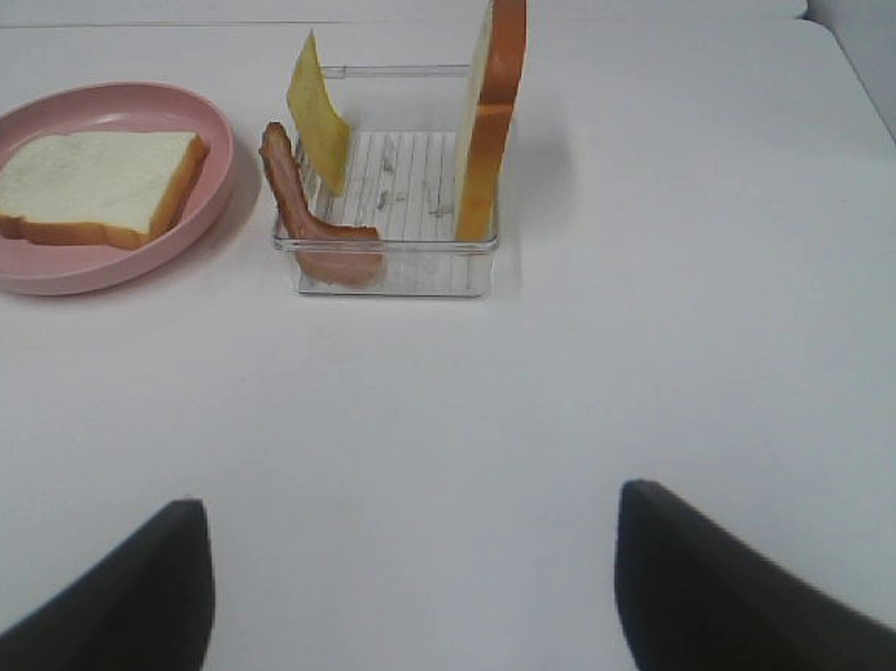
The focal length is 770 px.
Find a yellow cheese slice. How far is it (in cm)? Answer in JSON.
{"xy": [324, 132], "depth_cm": 53.2}
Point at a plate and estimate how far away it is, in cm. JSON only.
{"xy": [20, 266], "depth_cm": 50.3}
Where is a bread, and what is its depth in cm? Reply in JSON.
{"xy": [82, 186], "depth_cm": 52.1}
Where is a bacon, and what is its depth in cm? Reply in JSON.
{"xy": [333, 266], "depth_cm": 46.2}
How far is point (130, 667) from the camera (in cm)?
8.8
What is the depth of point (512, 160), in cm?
55.8
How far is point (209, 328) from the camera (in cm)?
46.9
